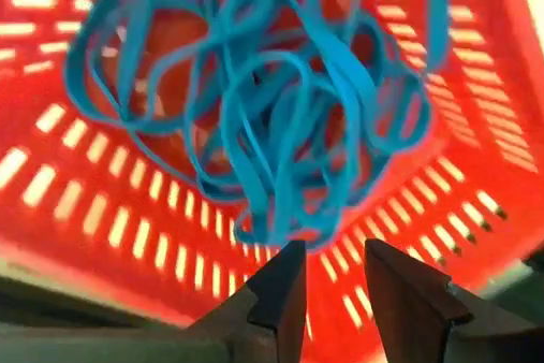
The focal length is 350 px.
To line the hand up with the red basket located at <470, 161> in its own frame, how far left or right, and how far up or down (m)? 0.059m right, 0.021m up
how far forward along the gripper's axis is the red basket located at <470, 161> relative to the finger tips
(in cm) 4.1cm
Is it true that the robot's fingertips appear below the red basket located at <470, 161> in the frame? yes
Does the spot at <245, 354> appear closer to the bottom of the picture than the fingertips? yes
